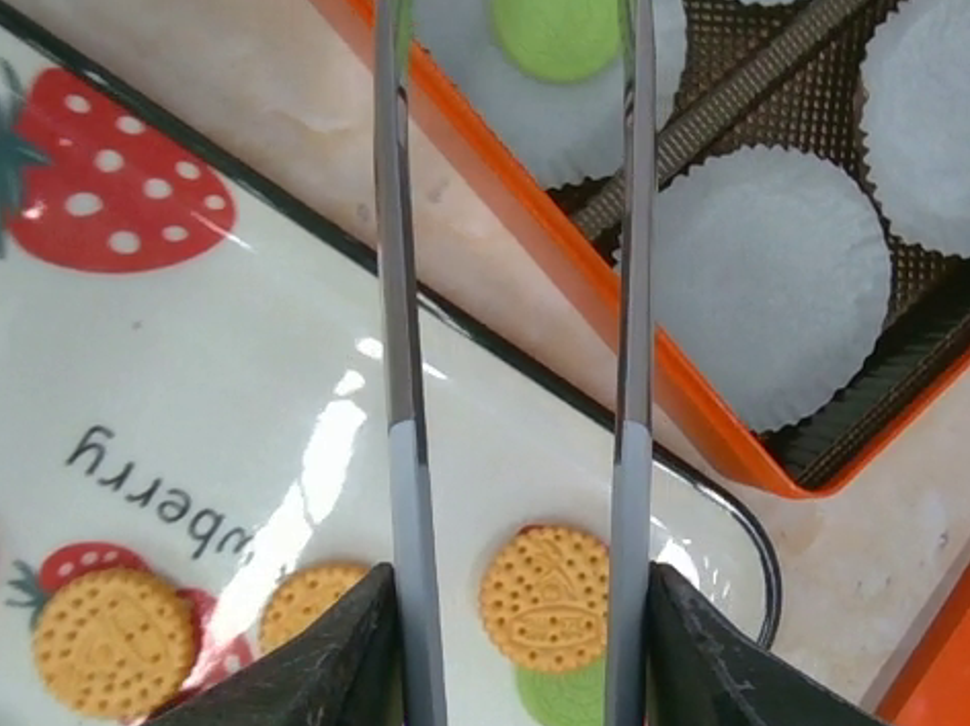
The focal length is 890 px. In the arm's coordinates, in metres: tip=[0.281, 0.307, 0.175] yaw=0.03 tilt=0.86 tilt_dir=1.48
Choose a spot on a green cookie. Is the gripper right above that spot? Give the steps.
Green cookie: pixel (554, 13)
Going straight down, the gripper lands at: (470, 511)
Error right in the image ≈ 0.024 m
Error up in the image ≈ 0.161 m
Image right, in the arm's axes = (cos(yaw), sin(yaw)) = (cos(0.03), sin(0.03)) = (1.000, 0.030)
Image up, in the arm's axes = (-sin(yaw), cos(yaw)) = (-0.030, 1.000)
Move = error right × image right + error up × image up = 0.024 × (1.000, 0.030) + 0.161 × (-0.030, 1.000) = (0.019, 0.162) m
Goal = tip + move = (0.281, 0.307) + (0.019, 0.162) = (0.300, 0.469) m
Length of the move = √(0.019² + 0.162²) = 0.163 m
Lined up (within 0.02 m)? 0.163 ≥ 0.02, so no
